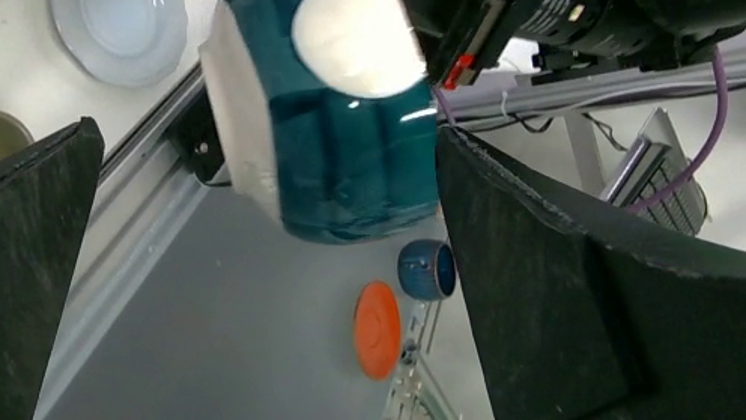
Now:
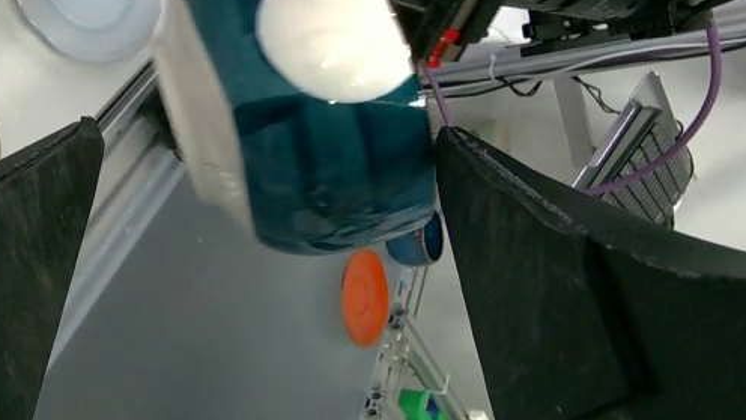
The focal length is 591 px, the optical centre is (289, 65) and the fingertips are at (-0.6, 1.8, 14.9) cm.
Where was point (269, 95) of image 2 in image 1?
[301, 88]
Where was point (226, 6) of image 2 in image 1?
[266, 14]
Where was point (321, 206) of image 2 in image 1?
[343, 198]
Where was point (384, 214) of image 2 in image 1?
[397, 208]
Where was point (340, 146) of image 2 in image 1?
[360, 138]
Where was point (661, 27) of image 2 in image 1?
[667, 61]
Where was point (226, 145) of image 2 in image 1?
[262, 140]
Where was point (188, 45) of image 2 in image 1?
[232, 49]
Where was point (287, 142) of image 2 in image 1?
[314, 132]
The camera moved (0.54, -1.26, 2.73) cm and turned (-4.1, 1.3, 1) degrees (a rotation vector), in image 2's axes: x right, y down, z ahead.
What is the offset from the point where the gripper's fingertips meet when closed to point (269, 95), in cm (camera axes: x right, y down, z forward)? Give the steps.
In image 1: (301, 88)
Lens distortion: small
Without the rotation = (301, 88) rotated by (4.1, -1.3, -1) degrees = (288, 46)
Shift in y = 46 - 95 = -49 px
Pixels from centre = 46 - 65 = -19 px
Depth = (focal length · move down - pixels from centre · move ahead) / shift = (591 · (-1.26) - (-19) · 2.73) / (-49) = (-744.66 - (-51.87)) / (-49) = -692.79 / (-49) = 14.1 cm
Right of the camera = (x - centre x) · depth / focal length = (269 - 289) · 14.1 / 591 = -0.5 cm
Down from the camera = (y - centre y) · depth / focal length = (95 - 65) · 14.1 / 591 = 0.7 cm
From the fingertips = (right, down, depth) - fingertips = (-0.5, 0.7, 14.1) - (-0.6, 1.8, 14.9) = (0.1, -1.1, -0.8) cm
Would closing now pinch that exact spot? maybe
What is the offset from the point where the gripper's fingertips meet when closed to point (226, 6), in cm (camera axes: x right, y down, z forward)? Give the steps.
In image 1: (266, 14)
Lens distortion: small
Without the rotation = (266, 14) rotated by (4.1, -1.3, -1) degrees = (251, -28)
Shift in y = -28 - 6 = -34 px
Pixels from centre = -28 - 65 = -93 px
Depth = (focal length · move down - pixels from centre · move ahead) / shift = (591 · (-1.26) - (-93) · 2.73) / (-34) = (-744.66 - (-253.89)) / (-34) = -490.77 / (-34) = 14.4 cm
Right of the camera = (x - centre x) · depth / focal length = (226 - 289) · 14.4 / 591 = -1.5 cm
Down from the camera = (y - centre y) · depth / focal length = (6 - 65) · 14.4 / 591 = -1.4 cm
From the fingertips = (right, down, depth) - fingertips = (-1.5, -1.4, 14.4) - (-0.6, 1.8, 14.9) = (-0.9, -3.2, -0.5) cm
Would closing now pinch that exact spot? no
